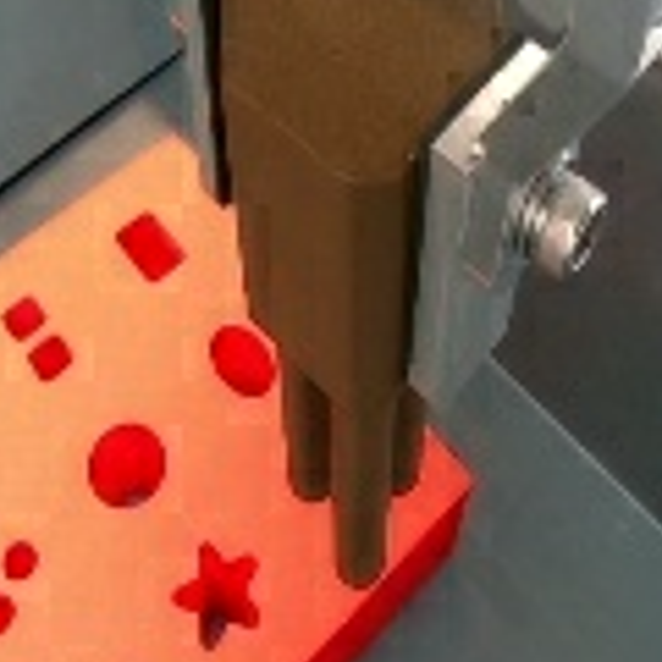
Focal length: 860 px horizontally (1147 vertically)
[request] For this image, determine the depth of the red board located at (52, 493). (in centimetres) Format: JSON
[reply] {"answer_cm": 38}
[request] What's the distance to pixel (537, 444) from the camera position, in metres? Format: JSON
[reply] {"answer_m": 0.46}
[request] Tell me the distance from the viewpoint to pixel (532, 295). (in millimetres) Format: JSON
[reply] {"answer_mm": 459}
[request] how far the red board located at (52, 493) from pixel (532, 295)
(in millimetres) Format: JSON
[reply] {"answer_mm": 253}
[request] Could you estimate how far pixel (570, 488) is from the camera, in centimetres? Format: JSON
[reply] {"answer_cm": 45}
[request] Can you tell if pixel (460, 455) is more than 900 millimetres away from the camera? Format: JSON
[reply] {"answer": false}
